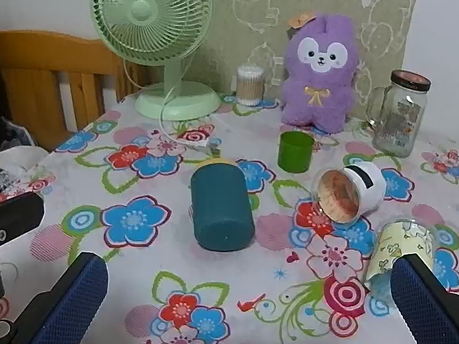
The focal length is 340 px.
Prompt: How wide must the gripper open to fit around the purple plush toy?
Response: ~12.2 centimetres

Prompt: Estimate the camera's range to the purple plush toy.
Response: ~59.5 centimetres

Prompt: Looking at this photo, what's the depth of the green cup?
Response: ~53.2 centimetres

